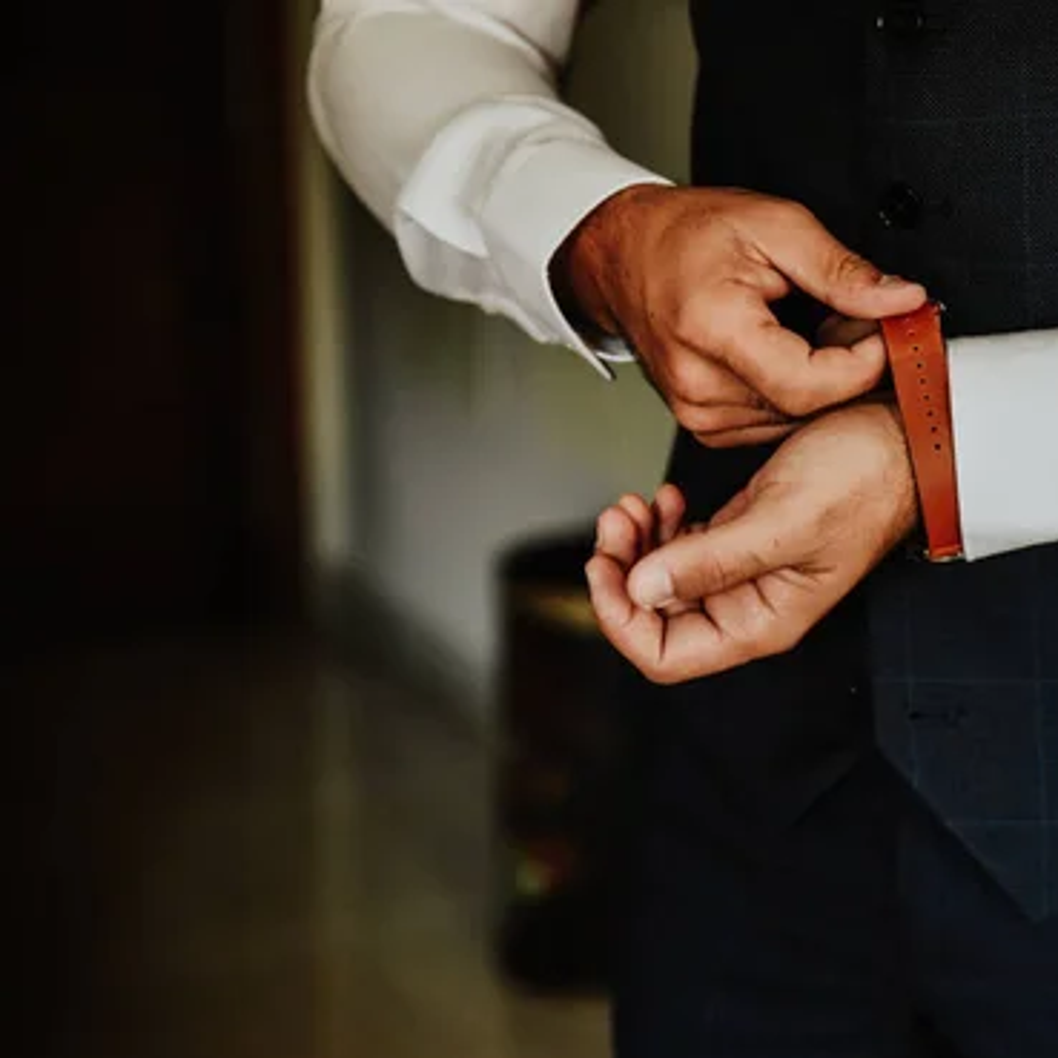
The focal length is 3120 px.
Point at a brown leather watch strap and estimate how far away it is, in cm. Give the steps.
Location: (927, 422)
Opposite edges: (910, 313), (947, 560)
Apparent size = sqrt((947 - 910)^2 + (560 - 313)^2) = 250 px
Real size ≈ 7.3 cm
Depth = focal length * real size / apparent size = 3120 * 7.3 / 250 = 91.1 cm
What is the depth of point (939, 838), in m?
1.006
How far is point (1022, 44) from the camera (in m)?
0.961
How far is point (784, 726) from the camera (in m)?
1.048
